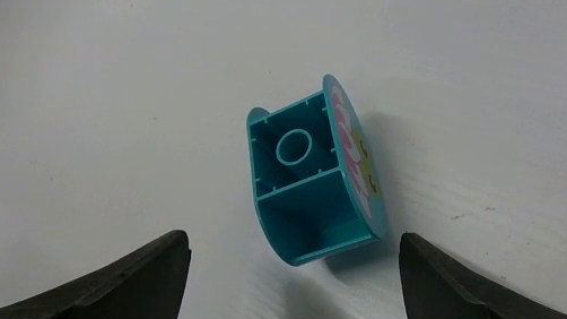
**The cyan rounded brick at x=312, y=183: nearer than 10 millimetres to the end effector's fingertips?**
No

